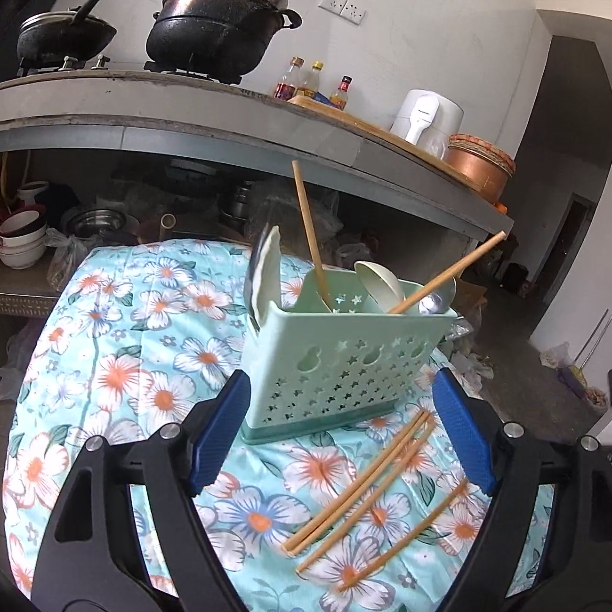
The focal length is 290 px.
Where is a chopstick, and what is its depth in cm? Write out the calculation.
Position in the image: (323, 287)
Endpoints: (294, 160), (326, 306)
Apparent span = sqrt((326 - 294)^2 + (306 - 160)^2) = 149 px
Physical span ≈ 12.2 cm
Distance = focal length * physical span / apparent span = 290 * 12.2 / 149 = 23.7 cm
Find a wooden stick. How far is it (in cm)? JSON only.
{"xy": [399, 468], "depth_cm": 24.7}
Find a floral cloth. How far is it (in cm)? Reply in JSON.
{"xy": [143, 336], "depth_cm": 24.7}
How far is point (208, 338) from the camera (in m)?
0.29
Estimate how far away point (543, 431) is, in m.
1.22
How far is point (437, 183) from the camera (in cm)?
55.3
